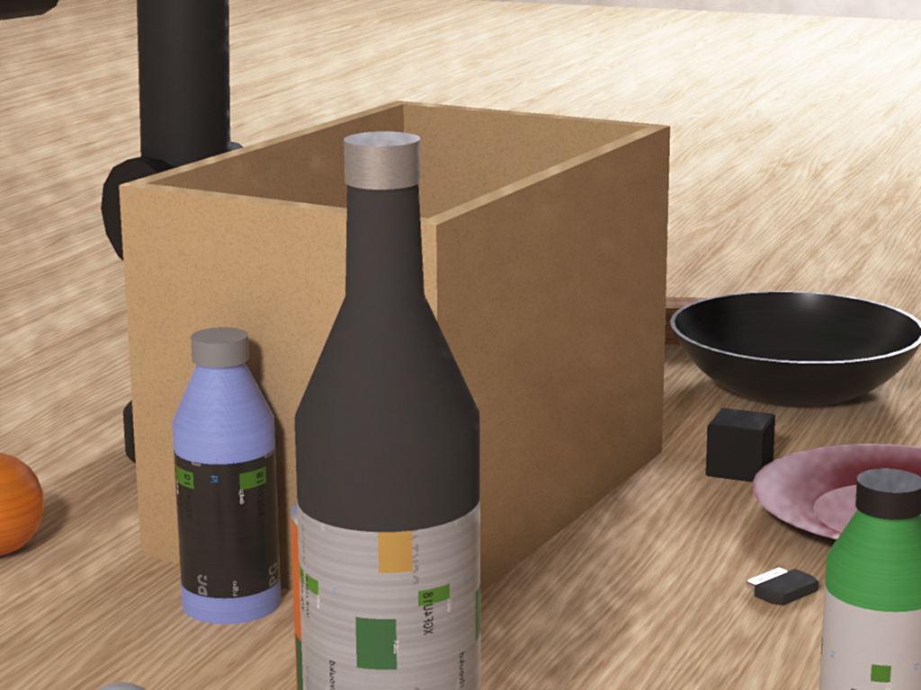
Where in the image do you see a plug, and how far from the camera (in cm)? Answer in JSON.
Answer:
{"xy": [782, 586], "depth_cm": 104.9}

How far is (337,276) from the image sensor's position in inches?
39.13

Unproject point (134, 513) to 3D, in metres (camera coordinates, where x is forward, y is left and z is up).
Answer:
(1.175, 0.200, -0.104)

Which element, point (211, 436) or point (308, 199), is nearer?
point (211, 436)

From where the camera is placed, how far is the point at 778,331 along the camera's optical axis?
4.781 ft

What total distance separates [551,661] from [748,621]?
0.384 ft

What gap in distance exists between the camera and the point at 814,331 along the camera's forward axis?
1453 mm

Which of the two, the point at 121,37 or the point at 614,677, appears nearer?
the point at 614,677

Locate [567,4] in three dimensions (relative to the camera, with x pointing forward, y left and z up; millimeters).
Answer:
(3527, -197, 630)

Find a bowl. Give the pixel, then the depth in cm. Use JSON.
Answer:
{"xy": [797, 340], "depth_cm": 145.3}

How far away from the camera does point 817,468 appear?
3.964 feet

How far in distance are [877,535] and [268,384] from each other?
34.7cm

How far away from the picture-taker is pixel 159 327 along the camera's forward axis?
106.2 cm

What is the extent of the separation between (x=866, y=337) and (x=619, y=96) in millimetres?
1203

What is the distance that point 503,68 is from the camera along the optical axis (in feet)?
9.241

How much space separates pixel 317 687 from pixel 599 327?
1.358ft

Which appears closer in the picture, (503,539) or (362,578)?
(362,578)

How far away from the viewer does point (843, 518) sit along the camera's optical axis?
114.9 cm

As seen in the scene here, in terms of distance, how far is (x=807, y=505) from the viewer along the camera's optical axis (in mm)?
1165
